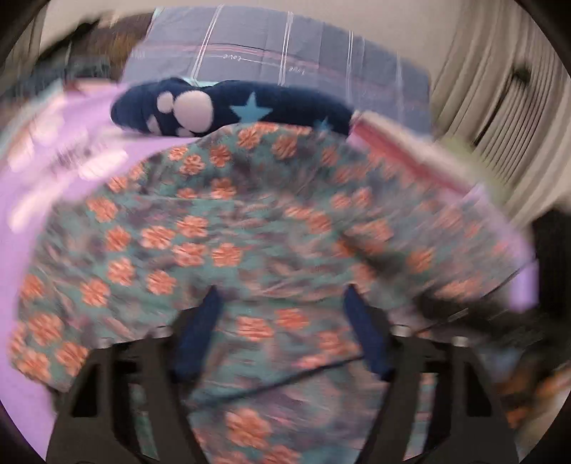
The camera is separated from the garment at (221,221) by 15.1 cm.
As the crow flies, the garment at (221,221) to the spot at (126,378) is 11.7 cm.
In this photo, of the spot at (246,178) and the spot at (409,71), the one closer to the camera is the spot at (246,178).
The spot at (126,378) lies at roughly 5.5 cm from the camera.
